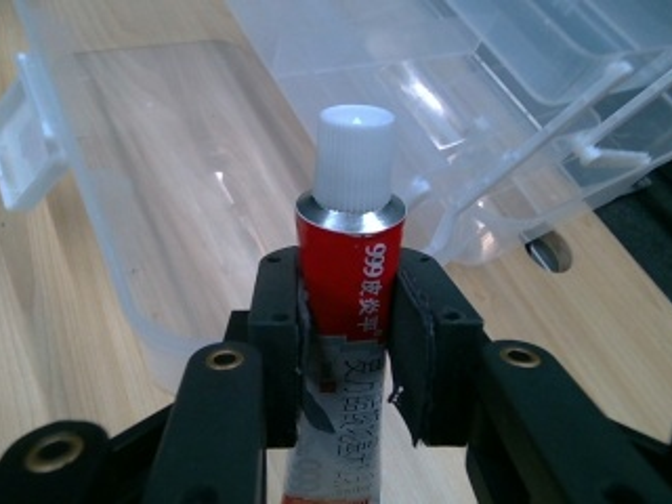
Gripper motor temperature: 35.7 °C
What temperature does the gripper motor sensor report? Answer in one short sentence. The gripper motor temperature is 35.7 °C.
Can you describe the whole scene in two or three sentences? A black two-fingered gripper is holding an upright red and white tube with a white screw cap. Behind it, an open, see-through plastic container with a compartmented section rests on a light wood-grain surface.
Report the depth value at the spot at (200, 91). The depth at the spot at (200, 91) is 0.387 m.
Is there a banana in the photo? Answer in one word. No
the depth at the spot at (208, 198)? Relative to the camera, the spot at (208, 198) sits at a depth of 0.335 m.
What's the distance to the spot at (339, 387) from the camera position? Measured from the camera, the spot at (339, 387) is 0.097 m away.
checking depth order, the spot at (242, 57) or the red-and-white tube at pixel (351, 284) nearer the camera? For the spot at (242, 57) versus the red-and-white tube at pixel (351, 284), closer to the camera is the red-and-white tube at pixel (351, 284).
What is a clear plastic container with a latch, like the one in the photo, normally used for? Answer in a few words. Storing and organizing small items
